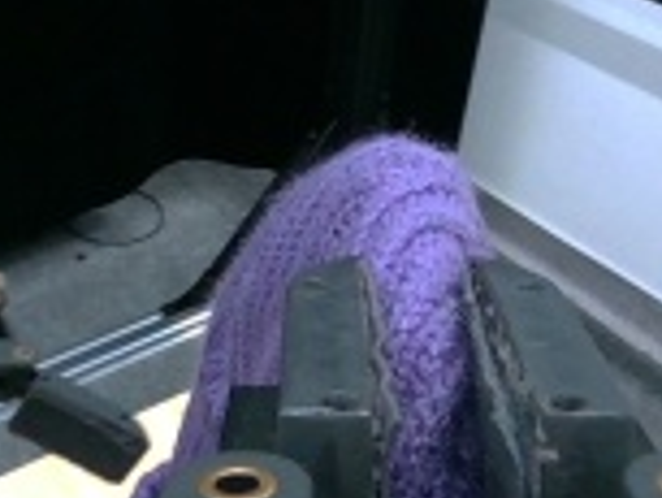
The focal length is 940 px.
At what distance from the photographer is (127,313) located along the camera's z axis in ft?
5.287

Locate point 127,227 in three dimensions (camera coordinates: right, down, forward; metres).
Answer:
(-0.389, -0.040, 1.808)

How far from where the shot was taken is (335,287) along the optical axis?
9.9cm

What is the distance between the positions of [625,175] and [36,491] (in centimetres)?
120.1

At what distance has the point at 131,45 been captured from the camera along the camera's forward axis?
1.597 meters

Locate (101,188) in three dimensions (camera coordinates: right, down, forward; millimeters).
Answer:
(-419, -110, 1728)

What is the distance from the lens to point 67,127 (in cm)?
160.7

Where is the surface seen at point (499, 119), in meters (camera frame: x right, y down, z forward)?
(0.306, -0.234, 1.713)

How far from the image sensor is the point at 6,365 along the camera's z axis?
0.902 ft

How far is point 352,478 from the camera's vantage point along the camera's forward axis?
0.077m

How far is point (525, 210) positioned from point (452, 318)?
1672mm

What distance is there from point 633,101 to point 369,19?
0.436m

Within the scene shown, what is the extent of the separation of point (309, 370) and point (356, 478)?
0.011m

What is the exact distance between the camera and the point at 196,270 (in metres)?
1.715

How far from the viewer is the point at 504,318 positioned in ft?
0.305

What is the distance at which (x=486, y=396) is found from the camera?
0.091 m

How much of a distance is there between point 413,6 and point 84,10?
1.711ft

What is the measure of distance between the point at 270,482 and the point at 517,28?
5.306ft
